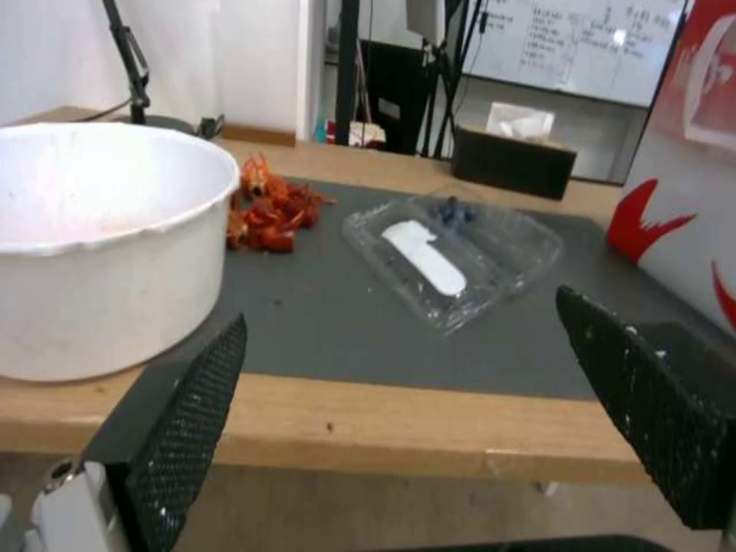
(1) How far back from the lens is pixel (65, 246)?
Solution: 20.7 cm.
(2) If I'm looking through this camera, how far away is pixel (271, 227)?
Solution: 43.2 cm.
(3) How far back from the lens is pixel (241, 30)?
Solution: 72.0 cm.
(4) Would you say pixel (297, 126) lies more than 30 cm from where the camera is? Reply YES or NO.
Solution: YES.
